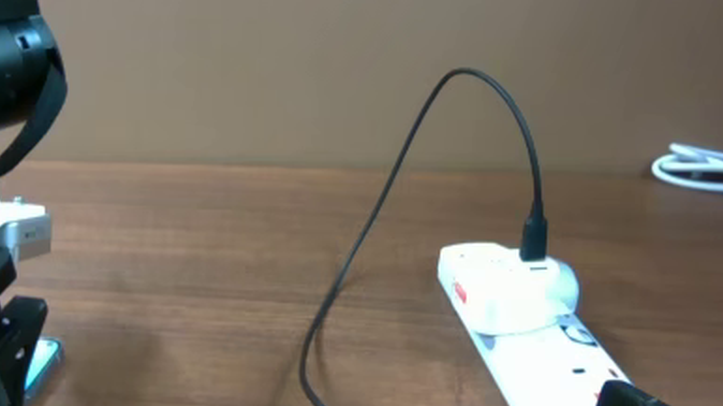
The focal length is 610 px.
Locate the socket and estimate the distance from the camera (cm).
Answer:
(551, 375), 34.4 cm

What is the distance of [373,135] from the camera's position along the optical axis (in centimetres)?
64.5

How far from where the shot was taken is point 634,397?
3.53 inches

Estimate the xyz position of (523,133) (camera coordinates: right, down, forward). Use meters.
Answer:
(0.152, -0.066, 0.595)

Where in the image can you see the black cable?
[341, 277]

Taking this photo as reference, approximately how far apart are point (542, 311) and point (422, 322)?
0.276ft

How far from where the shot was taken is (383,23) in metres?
0.591

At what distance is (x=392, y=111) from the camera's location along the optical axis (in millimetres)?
633

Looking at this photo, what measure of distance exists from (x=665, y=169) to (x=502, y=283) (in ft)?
1.267

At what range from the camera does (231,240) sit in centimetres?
50.2

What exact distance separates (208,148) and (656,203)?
1.470ft

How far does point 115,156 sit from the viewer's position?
2.115 feet

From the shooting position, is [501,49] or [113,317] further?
[501,49]

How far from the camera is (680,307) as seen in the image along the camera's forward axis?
1.486ft

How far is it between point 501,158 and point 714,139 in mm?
216

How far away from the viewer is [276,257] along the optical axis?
1.579ft

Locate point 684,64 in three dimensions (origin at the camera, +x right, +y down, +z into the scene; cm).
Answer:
(31.4, -13.6, 62.3)

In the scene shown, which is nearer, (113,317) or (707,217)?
(113,317)

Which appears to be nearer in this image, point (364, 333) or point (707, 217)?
point (364, 333)
